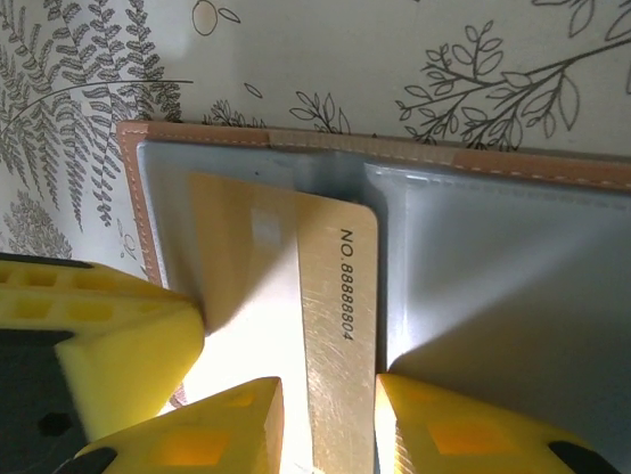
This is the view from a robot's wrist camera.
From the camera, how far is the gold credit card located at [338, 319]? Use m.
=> 0.098 meters.
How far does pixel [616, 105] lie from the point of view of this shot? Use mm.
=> 62 millimeters.
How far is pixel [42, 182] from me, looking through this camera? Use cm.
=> Looks like 18.9 centimeters.
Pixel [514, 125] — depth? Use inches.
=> Pixel [514, 125] sits about 2.8 inches away.
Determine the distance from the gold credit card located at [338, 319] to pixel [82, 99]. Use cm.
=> ~11.5 centimeters
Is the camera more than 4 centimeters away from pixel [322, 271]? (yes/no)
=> Yes
